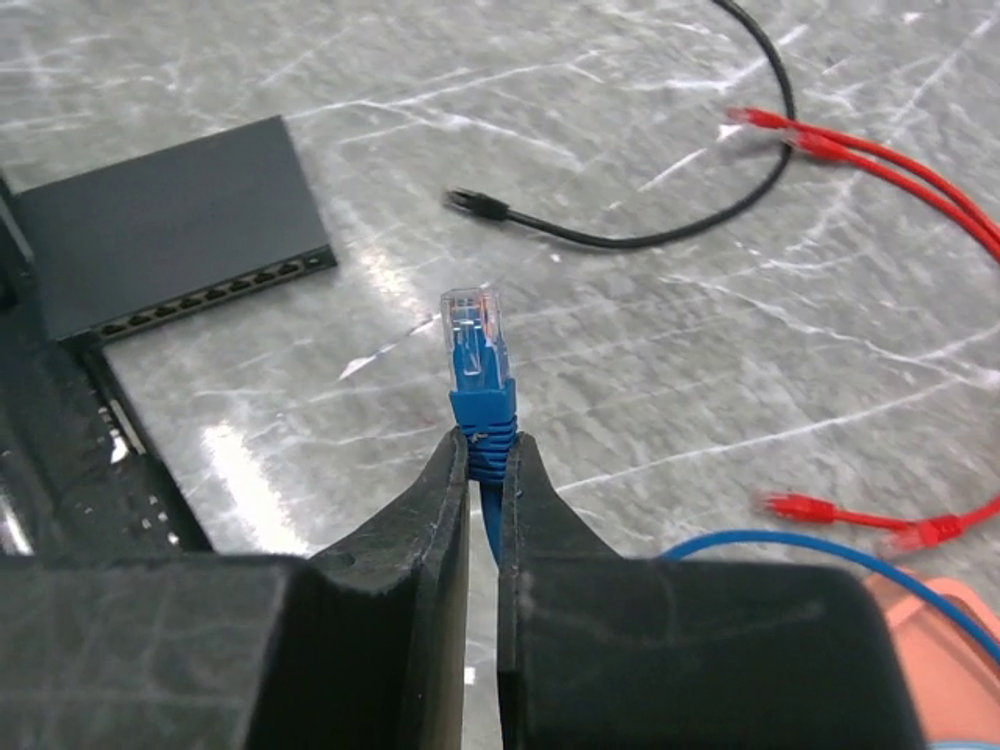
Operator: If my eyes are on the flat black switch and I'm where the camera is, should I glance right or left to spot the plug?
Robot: Right
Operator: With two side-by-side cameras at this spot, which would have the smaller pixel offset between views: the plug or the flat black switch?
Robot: The flat black switch
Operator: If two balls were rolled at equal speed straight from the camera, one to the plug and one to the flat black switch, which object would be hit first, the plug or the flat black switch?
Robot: The plug
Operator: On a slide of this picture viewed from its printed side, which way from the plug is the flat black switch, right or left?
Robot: Left
